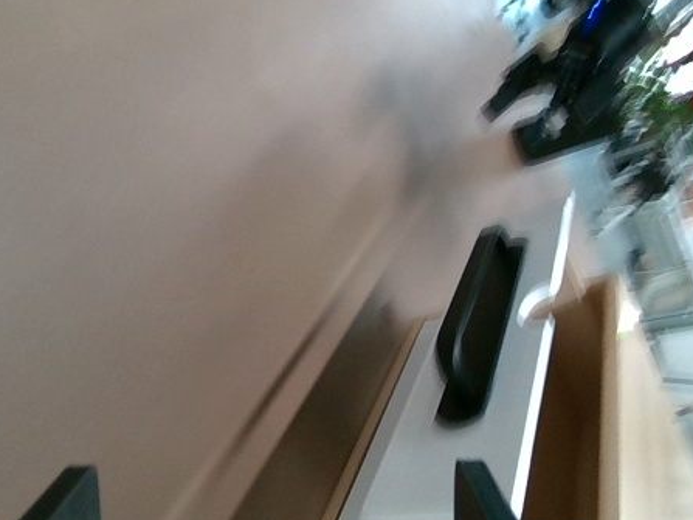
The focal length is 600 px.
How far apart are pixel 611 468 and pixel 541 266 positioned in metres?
0.13

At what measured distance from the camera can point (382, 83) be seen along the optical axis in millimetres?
708

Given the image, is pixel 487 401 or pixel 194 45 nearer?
pixel 487 401

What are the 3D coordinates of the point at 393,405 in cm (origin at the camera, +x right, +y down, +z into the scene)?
(4.0, 12.6, 52.6)

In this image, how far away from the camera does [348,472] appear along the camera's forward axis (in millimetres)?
474

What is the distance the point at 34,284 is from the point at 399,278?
15.22 inches

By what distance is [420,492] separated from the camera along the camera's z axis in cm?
29.2

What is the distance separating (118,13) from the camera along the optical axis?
39.2 cm

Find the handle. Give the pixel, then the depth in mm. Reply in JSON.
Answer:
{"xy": [475, 326], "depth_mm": 360}

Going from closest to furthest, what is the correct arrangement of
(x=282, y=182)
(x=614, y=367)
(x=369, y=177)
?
(x=614, y=367)
(x=282, y=182)
(x=369, y=177)

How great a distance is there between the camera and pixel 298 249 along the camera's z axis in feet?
1.63

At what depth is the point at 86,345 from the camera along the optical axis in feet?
1.04

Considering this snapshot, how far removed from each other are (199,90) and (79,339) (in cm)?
21.1

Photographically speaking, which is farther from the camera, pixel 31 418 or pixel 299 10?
pixel 299 10

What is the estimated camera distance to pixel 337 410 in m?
0.49

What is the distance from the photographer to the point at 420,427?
0.33 metres

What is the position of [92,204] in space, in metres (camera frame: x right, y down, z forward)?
(-0.148, -0.032, 0.341)

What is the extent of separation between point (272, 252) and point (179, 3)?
20.1cm
